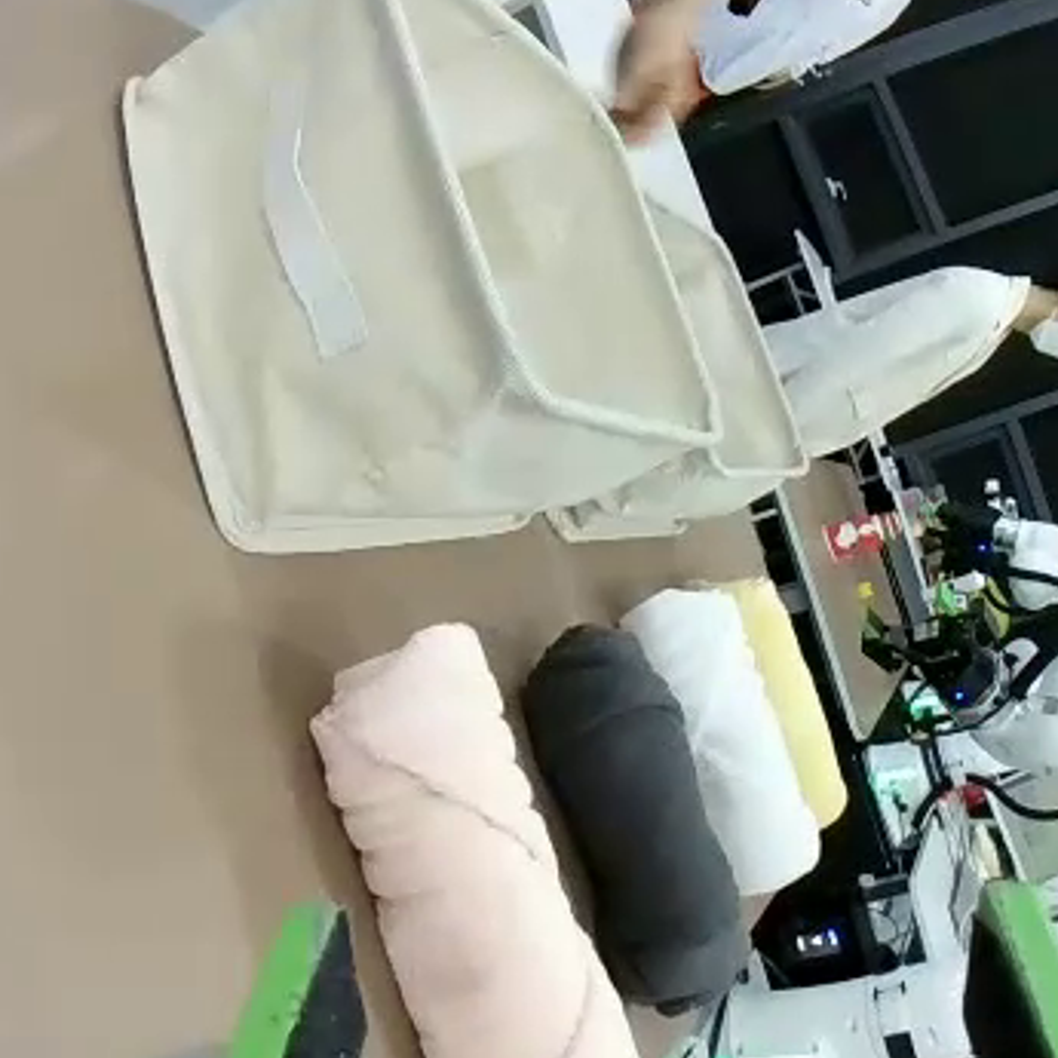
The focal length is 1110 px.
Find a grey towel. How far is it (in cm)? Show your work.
Pixel: (605, 719)
Edge pixels: (574, 631), (696, 1004)
Span in pixels = √((696 − 574)² + (1004 − 631)²) = 392 px
Physical span ≈ 20.5 cm
Depth = focal length × physical span / span in pixels = 1110 × 20.5 / 392 = 58.0 cm
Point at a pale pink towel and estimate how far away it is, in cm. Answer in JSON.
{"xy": [510, 995], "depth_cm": 38.0}
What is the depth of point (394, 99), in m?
0.36
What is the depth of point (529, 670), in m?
0.60
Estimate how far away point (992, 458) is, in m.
4.45
